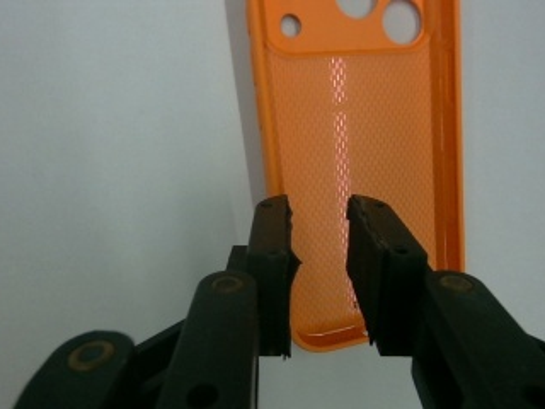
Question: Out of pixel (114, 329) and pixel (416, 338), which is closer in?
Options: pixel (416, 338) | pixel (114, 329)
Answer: pixel (416, 338)

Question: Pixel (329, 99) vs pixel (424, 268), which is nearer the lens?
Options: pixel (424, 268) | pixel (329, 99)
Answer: pixel (424, 268)

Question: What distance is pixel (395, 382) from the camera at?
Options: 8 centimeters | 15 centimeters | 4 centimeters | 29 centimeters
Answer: 15 centimeters

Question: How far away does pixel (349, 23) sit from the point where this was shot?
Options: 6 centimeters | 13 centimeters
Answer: 13 centimeters

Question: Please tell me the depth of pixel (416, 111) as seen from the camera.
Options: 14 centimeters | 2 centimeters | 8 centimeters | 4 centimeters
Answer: 14 centimeters

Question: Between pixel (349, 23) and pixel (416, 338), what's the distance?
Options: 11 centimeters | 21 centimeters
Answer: 11 centimeters

